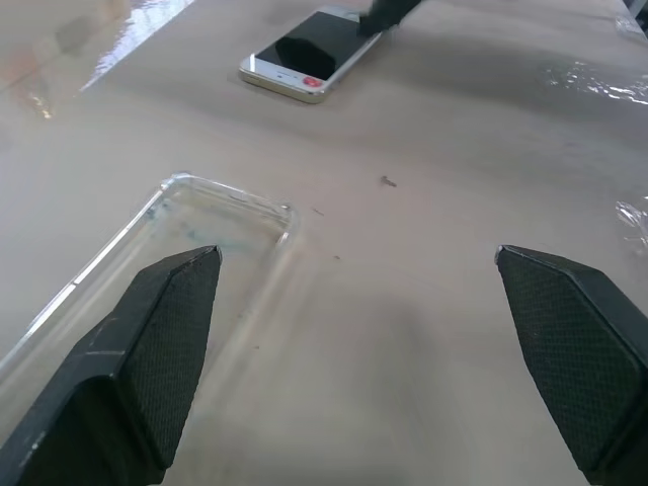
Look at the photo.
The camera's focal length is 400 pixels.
Question: Tell me: the surface at [624, 206] or the surface at [391, 400], which is nearer the camera?
Answer: The surface at [391, 400]

Question: Estimate the distance that separates the surface at [425, 389] and the surface at [391, 400]. Use centimetres.
Answer: About 1.0 centimeters

Question: Compared with the surface at [241, 57], is the surface at [425, 389] closer to the camera?
Answer: Yep

Question: What distance is the surface at [602, 405] from the camera at, in centimetres?
Answer: About 6.3 centimeters

Question: Of the two, the surface at [84, 322] and the surface at [507, 275], which one is farther back?
Answer: The surface at [84, 322]

Question: Estimate, in the real 3D scene, the distance from the surface at [602, 405] to the surface at [507, 275]. Use centimetres.
Answer: About 3.8 centimeters

